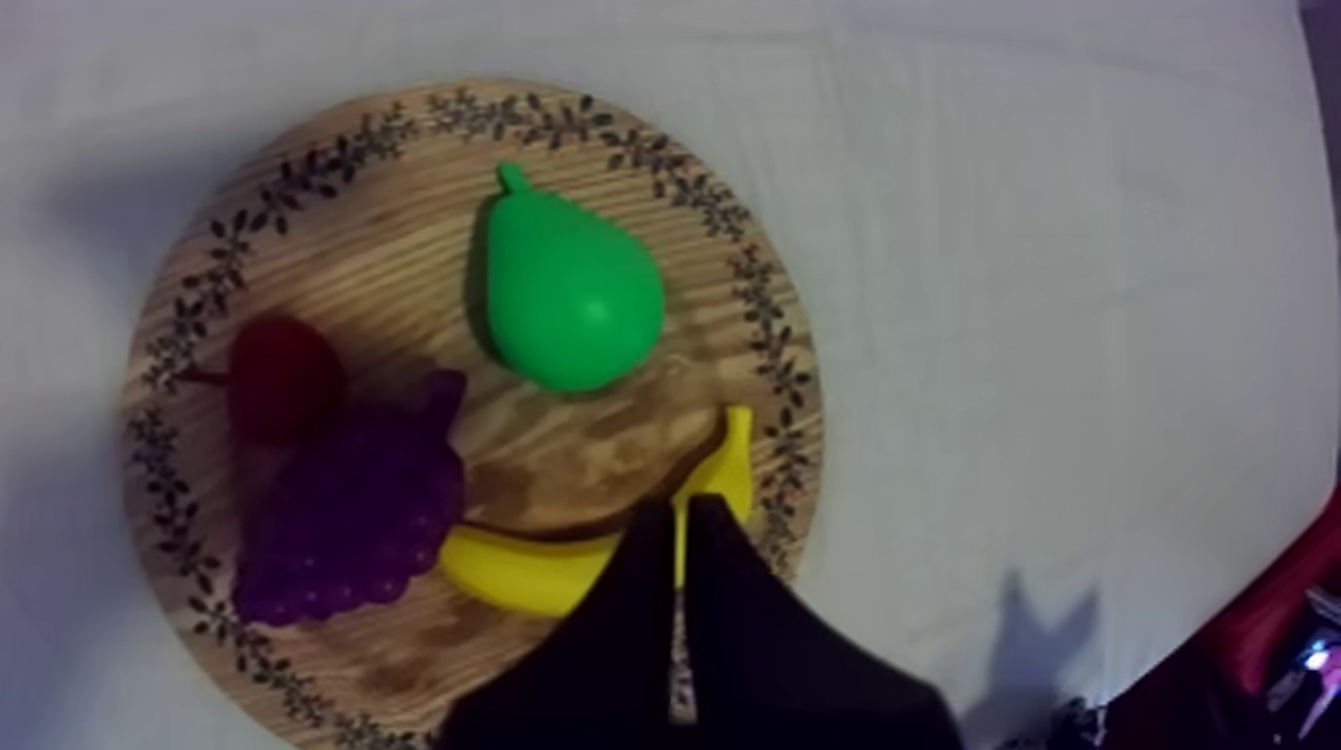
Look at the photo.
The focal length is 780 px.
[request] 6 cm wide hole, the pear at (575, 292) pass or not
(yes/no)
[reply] No
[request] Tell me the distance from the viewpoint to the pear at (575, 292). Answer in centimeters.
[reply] 28.8 cm
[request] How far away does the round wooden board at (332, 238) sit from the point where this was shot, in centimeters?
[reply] 29.8 cm
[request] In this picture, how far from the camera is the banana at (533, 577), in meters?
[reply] 0.310 m
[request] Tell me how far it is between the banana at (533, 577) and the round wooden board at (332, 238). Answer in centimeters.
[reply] 16.5 cm
